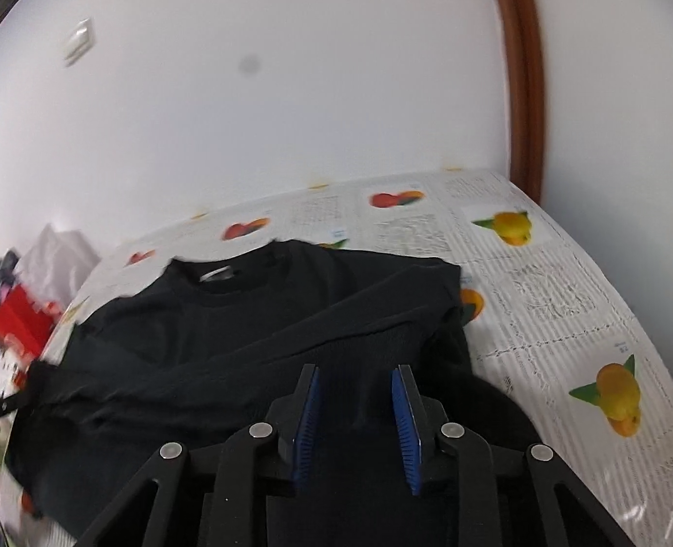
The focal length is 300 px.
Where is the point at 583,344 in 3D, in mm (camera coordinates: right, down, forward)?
(206, 56, 181)

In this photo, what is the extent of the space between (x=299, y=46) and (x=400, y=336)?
47.3cm

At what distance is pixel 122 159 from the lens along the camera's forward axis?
0.472 meters

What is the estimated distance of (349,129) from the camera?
47.2cm

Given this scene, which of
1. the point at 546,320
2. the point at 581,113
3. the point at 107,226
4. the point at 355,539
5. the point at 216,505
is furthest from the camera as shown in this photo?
the point at 107,226

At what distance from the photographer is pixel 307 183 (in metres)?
0.533

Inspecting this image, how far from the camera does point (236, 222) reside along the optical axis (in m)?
0.493

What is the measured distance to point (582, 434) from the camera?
0.128 metres

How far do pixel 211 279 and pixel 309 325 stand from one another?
0.192m

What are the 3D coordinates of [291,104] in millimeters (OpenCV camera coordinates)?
(-81, -287, 446)

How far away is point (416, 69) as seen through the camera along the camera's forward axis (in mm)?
402

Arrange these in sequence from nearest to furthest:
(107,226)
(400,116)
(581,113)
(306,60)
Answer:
(581,113) < (306,60) < (400,116) < (107,226)

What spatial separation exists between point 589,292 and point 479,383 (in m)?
0.181

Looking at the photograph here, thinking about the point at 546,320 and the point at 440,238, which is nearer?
the point at 546,320

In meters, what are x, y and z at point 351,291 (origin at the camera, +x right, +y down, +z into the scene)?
(0.014, 0.017, 0.277)

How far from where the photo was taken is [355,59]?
39.8 cm

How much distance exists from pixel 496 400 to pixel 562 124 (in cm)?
45.7

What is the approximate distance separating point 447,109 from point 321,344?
461 millimetres

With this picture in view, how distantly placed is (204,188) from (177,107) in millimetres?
176

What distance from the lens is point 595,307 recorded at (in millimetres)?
204

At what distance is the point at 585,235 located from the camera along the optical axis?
0.347 metres

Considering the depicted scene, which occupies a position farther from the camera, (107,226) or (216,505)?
(107,226)

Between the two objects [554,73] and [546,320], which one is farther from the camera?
[554,73]
